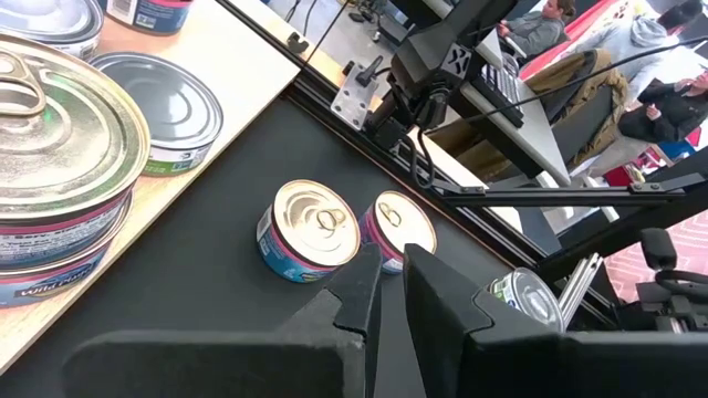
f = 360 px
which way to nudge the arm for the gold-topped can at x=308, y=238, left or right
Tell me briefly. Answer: Left, I think.
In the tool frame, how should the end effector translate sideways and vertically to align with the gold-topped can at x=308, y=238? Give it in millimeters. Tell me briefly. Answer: Shift 50 millimetres left and 71 millimetres down.
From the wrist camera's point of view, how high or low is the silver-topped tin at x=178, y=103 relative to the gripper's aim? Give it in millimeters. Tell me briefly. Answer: That's 36 millimetres up, gripper frame.
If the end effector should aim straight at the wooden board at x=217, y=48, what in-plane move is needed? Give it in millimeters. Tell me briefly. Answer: Adjust 152 millimetres left and 79 millimetres up.
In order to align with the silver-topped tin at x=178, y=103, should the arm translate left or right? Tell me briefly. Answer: Going by the photo, left.
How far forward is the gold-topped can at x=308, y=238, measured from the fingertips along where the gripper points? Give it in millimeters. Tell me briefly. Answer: About 165 millimetres, forward only.
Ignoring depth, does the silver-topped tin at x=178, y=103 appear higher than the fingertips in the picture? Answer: Yes.
